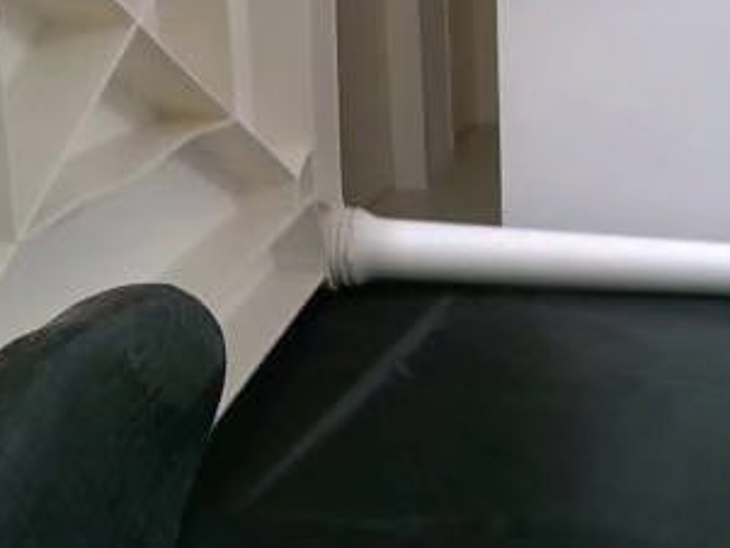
Nearer to camera: the spot at (343, 381), or the spot at (175, 95)? -> the spot at (175, 95)
How much is the distance from the spot at (294, 158) to the spot at (343, 381)? -> 4.6 inches
What's the distance to the spot at (105, 76) from the camera position? -> 10.2 inches
Tell me the distance from the viewpoint to the spot at (32, 406). -> 2.9 inches
What distance separates the spot at (86, 323) from the camera? -> 3.4 inches
Can you tell how far the spot at (294, 158) is from the camera? -> 18.7 inches
how far away is the spot at (105, 76) from the spot at (32, 406) -> 7.9 inches
What is the distance between the camera and the spot at (173, 459)? -> 3.5 inches
